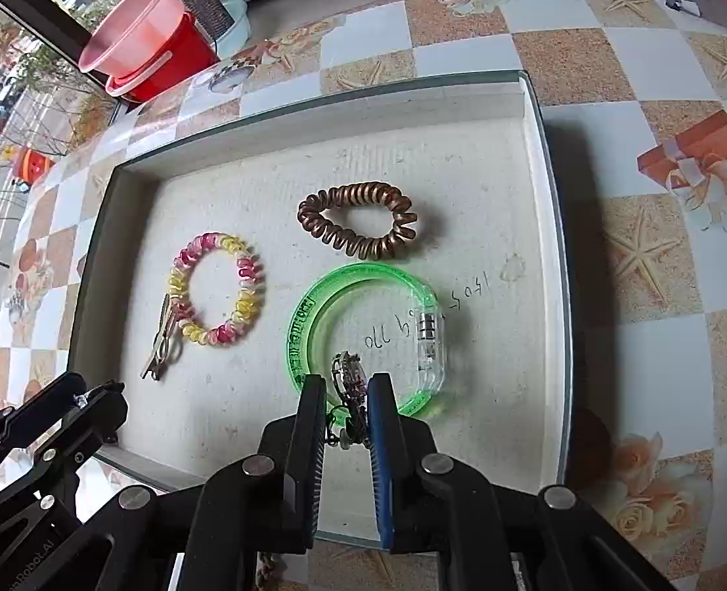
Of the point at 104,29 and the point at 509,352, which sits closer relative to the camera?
the point at 509,352

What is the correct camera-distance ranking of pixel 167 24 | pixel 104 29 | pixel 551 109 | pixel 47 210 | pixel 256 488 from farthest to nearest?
pixel 104 29 > pixel 167 24 > pixel 47 210 > pixel 551 109 > pixel 256 488

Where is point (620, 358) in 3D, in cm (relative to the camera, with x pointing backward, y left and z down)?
(-15.1, -11.4, 2.8)

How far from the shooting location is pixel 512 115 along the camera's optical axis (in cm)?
19.0

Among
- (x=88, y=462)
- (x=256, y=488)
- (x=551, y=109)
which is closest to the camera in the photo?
(x=256, y=488)

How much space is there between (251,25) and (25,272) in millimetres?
1381

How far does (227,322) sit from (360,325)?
0.242ft

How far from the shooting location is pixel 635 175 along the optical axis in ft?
0.546

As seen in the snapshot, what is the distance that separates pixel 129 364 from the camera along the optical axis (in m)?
0.242

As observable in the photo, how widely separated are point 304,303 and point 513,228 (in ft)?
0.347

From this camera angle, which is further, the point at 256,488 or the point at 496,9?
the point at 496,9

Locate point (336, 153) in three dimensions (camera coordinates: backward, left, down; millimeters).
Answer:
(-225, 15, -82)

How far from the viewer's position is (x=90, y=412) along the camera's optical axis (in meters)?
0.143

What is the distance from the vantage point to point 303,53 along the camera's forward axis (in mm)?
258

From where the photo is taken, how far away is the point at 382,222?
0.202 metres

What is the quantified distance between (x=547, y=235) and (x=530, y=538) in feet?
0.448

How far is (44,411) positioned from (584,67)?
1.185 ft

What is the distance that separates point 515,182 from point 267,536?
0.183m

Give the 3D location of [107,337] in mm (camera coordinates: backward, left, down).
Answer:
(-251, 186, 32)

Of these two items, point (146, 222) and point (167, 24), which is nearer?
point (146, 222)

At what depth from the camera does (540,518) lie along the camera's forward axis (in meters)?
0.064

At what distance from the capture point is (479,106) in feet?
0.620

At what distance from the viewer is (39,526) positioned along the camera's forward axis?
8.3cm
